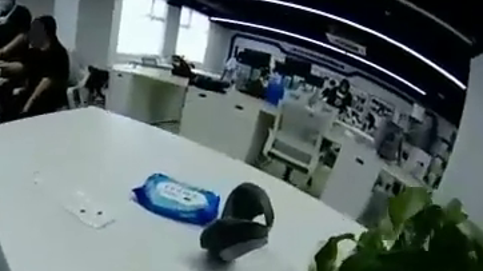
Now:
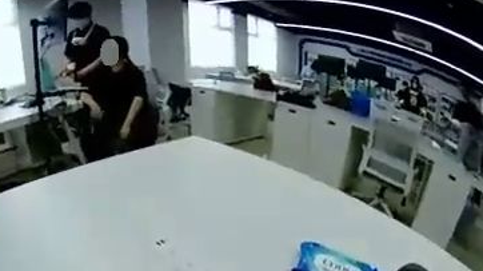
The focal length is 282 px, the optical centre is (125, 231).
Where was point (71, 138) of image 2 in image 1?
out of view
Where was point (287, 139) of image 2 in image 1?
[195, 121]
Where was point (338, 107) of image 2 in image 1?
[251, 95]
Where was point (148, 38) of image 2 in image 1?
[77, 21]
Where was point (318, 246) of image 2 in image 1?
[165, 177]
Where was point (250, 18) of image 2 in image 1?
[184, 10]
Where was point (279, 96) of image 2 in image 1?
[192, 82]
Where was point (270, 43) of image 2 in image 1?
[201, 35]
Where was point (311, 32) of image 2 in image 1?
[245, 29]
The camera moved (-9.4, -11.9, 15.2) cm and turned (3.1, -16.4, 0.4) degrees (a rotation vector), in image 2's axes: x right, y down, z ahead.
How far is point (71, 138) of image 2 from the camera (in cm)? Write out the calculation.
In image 1: out of view, so can't triangulate
Depth ≈ 242.4 cm
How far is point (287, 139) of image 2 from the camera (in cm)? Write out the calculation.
In image 1: (195, 121)
Lens distortion: too large to triangulate
Depth ≈ 227.1 cm
